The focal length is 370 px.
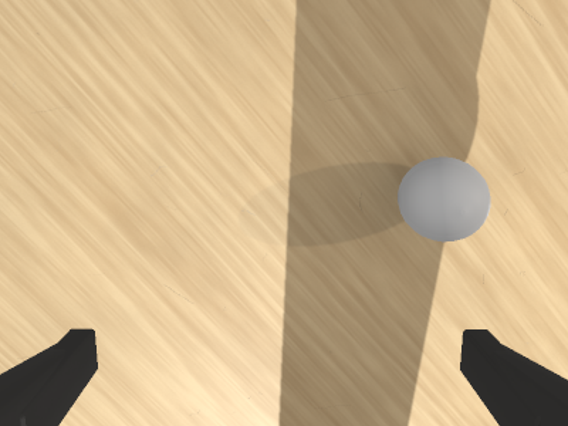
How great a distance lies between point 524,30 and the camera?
0.174 metres

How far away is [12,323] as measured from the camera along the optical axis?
0.716 ft

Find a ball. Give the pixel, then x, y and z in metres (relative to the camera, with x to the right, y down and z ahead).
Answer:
(443, 199), at (0.068, -0.007, 0.161)

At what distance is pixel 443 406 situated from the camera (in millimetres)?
242

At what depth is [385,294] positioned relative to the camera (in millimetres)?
217

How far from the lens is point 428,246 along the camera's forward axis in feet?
0.684

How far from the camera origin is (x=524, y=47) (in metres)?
0.176

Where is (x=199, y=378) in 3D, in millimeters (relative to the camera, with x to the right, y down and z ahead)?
(-50, 95, 232)

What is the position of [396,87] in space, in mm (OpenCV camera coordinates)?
(57, -64, 181)

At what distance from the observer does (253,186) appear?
7.71 inches

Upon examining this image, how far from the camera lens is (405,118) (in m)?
0.186
